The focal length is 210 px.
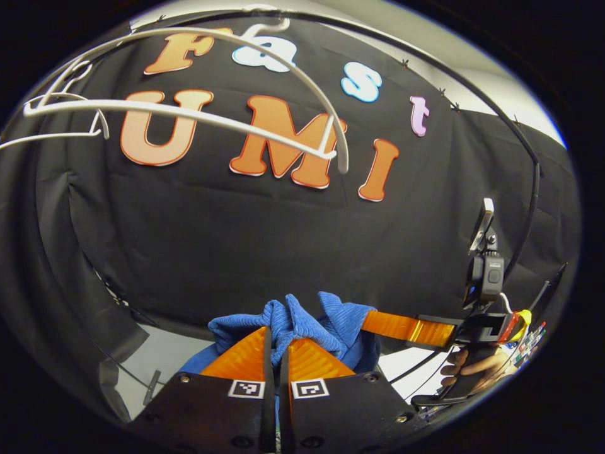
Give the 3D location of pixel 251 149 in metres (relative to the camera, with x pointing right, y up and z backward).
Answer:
(-0.132, 0.236, -0.490)

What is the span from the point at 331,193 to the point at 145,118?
61.3cm

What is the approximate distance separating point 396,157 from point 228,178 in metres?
0.555

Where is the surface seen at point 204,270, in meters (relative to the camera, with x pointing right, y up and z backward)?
(-0.309, -0.159, -0.572)

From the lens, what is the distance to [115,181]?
382 millimetres

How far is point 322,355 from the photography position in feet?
0.309

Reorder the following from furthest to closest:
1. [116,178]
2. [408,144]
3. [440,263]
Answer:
[440,263], [408,144], [116,178]

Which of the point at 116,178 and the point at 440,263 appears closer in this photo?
the point at 116,178

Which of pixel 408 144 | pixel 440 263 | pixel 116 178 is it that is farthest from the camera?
pixel 440 263

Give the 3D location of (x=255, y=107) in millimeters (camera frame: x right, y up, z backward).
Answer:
(-112, 358, -433)

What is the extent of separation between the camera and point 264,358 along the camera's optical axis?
87 mm

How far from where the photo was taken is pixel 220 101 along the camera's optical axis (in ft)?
1.280

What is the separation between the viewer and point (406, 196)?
67.6cm

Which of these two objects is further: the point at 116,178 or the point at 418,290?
the point at 418,290

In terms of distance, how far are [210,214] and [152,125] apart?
34.8 cm

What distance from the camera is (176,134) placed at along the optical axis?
1.336 feet

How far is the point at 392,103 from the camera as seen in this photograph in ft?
1.745

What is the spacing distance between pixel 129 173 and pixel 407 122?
932 mm

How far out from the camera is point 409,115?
1.845 feet

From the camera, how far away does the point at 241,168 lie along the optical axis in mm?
502

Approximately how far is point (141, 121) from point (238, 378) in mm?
643

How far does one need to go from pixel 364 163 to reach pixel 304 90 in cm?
31.4
